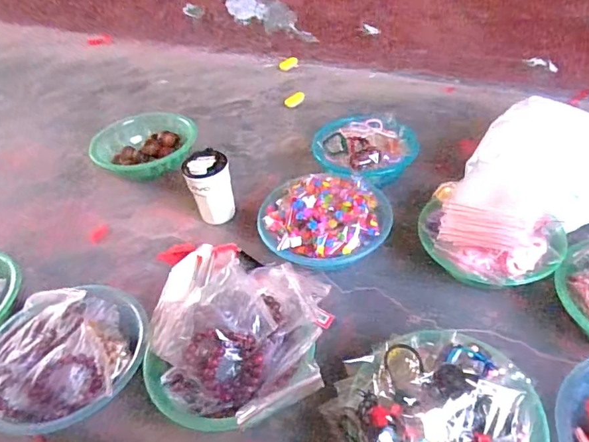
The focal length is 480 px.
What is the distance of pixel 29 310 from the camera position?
78.9 centimetres

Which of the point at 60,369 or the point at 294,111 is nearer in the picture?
the point at 60,369

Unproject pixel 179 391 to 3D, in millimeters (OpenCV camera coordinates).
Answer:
(-157, 234, 675)

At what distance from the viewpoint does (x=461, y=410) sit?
0.56 meters

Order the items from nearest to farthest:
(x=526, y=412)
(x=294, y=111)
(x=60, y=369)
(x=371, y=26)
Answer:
1. (x=526, y=412)
2. (x=60, y=369)
3. (x=294, y=111)
4. (x=371, y=26)

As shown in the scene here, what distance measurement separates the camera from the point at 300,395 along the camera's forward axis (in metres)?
0.60

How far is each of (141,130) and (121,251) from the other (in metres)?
0.37

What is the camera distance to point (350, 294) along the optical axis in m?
0.80

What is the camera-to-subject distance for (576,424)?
60.6 cm

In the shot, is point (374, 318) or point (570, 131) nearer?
point (374, 318)

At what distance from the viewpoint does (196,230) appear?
3.271 feet

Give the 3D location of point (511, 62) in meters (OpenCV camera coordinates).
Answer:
(0.602, -0.440, 1.310)

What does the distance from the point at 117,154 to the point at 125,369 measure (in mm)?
610

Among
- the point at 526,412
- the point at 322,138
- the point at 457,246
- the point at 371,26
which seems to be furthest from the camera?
the point at 371,26

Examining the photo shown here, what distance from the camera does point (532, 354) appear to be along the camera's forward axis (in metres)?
0.72

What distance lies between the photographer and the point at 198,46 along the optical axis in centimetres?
167.4

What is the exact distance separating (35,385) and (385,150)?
0.73m

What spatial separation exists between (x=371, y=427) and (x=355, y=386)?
0.05m

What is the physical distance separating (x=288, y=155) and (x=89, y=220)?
0.45 metres

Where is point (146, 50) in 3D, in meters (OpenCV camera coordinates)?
(-0.501, -0.578, 1.682)

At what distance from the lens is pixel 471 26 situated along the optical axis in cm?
132.0

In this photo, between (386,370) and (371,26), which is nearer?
(386,370)

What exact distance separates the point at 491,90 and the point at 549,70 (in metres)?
0.15
